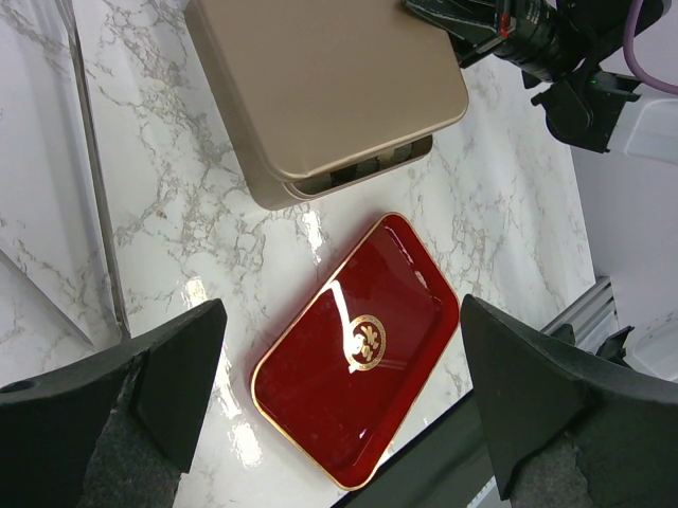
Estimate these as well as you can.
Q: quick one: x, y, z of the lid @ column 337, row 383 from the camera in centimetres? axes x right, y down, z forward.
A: (-0.7, 12.2, 39.5)
